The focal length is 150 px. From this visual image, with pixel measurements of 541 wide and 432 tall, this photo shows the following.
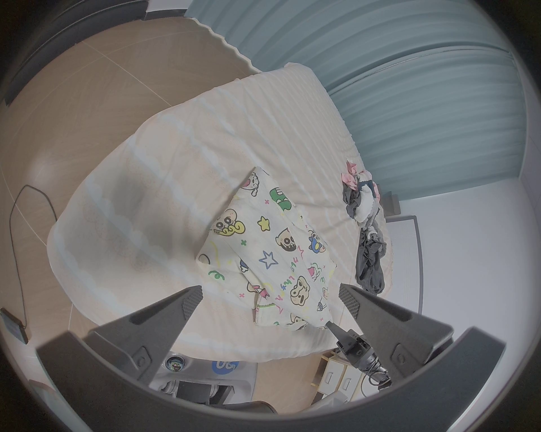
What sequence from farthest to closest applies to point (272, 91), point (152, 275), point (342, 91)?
point (342, 91)
point (272, 91)
point (152, 275)

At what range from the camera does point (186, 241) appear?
6.49 inches

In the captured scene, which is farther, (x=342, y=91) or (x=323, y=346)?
(x=342, y=91)

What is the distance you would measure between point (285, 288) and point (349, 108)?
155.3 centimetres

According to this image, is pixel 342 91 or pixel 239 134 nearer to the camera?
pixel 239 134

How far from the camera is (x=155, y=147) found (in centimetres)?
15.6

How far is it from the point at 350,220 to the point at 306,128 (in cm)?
43.3

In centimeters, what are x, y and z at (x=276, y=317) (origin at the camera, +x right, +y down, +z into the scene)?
(1.1, 17.7, 22.4)

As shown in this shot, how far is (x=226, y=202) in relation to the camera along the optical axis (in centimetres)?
21.5

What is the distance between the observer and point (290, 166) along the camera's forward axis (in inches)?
14.01

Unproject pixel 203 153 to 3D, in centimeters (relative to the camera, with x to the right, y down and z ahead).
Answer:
(-10.3, -9.6, 20.1)

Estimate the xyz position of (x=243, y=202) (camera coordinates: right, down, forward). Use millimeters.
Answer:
(-40, -21, 212)

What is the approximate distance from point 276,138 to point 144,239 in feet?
1.110

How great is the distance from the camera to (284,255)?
0.223 metres

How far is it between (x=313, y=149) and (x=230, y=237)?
1.416ft

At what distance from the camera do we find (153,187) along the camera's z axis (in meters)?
0.147

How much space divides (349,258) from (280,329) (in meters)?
0.442

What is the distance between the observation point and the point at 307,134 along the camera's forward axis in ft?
1.495

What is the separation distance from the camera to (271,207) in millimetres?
239

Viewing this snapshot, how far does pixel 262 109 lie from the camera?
32.1 cm

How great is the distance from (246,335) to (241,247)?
0.152m

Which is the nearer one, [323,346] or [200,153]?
[200,153]

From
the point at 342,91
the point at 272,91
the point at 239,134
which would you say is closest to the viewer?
the point at 239,134
